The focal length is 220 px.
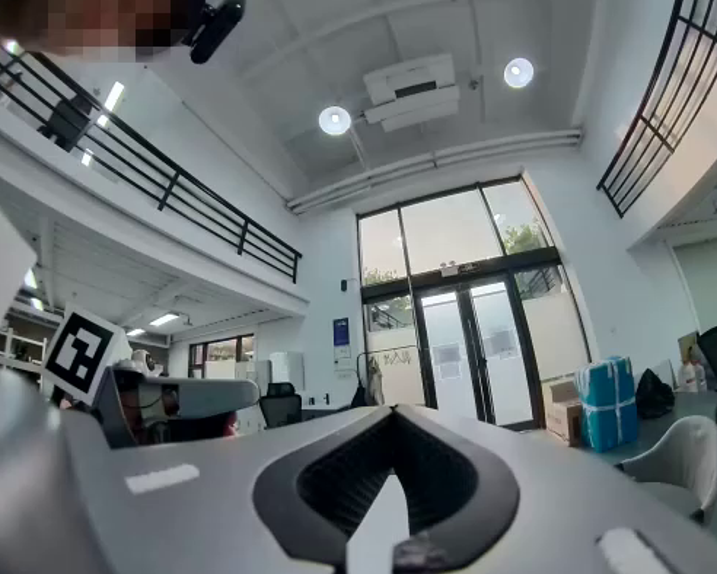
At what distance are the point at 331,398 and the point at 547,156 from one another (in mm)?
5675

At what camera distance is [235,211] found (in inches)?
126.22

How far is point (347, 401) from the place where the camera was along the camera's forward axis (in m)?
3.05

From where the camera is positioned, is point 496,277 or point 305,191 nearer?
point 496,277

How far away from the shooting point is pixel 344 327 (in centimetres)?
348.5

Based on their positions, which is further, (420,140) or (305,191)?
(305,191)

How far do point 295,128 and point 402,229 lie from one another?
2928 mm

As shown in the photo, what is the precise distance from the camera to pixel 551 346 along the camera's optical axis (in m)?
2.31

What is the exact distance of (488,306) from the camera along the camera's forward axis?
9.485ft

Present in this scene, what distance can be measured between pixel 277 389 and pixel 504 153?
16.522 feet

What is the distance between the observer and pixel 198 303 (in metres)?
3.67

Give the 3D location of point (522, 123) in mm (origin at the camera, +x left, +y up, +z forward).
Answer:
(-3083, 3363, 3068)

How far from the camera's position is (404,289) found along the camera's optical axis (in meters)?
3.53

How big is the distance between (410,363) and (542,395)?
6.428 feet

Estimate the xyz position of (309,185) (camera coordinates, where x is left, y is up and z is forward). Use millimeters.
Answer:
(1145, 2285, 4826)

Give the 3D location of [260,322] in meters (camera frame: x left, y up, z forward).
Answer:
(2.002, -0.701, 4.353)

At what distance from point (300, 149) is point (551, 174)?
4836 millimetres

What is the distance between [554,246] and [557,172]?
1.45m

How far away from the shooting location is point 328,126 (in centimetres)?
310.7

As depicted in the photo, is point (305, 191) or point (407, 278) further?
point (305, 191)

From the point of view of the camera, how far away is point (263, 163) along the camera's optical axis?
3.91m
